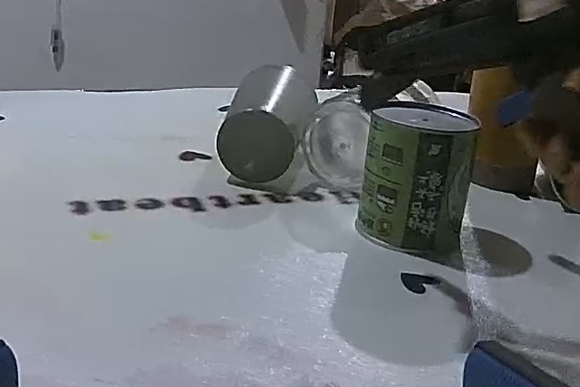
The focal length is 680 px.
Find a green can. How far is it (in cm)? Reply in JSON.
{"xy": [420, 146], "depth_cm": 38.4}
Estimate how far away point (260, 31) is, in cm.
136.5
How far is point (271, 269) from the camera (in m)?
0.377
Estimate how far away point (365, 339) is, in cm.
31.4
